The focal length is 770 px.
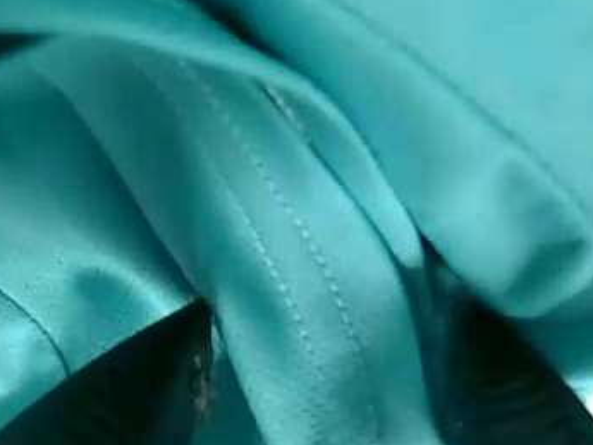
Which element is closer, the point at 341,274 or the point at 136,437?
the point at 136,437

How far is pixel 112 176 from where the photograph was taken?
0.409 ft

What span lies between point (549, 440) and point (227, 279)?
0.170ft

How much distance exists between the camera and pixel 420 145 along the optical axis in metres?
0.113

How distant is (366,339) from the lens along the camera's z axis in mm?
123

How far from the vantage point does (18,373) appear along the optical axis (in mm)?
138

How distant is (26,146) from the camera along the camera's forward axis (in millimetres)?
122

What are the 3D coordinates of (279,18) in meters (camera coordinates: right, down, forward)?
(-0.002, -0.028, 0.107)

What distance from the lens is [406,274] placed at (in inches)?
4.83

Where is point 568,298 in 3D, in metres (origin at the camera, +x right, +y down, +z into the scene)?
(0.042, 0.012, 0.121)

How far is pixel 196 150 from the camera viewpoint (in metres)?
0.116

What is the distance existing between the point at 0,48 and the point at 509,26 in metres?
0.074

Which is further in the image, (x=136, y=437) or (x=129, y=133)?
(x=129, y=133)

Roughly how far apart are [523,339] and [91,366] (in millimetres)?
65

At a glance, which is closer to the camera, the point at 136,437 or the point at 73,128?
the point at 136,437

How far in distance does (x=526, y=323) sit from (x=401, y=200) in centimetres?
2.9

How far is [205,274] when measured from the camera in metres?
0.123

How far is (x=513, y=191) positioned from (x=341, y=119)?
0.090ft

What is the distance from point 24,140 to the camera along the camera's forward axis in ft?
0.400

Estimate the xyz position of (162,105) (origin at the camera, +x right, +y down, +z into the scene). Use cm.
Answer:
(-2.0, -1.8, 11.5)
